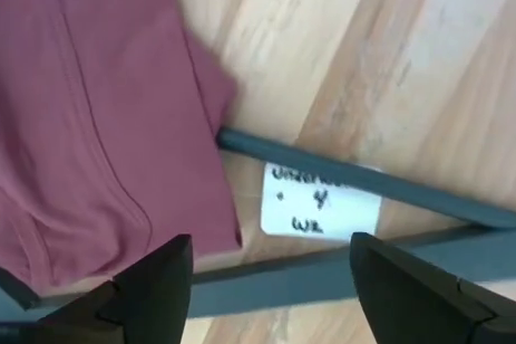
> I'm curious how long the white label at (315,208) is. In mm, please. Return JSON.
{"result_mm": 52}
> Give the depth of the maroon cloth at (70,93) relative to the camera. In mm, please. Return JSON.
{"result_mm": 172}
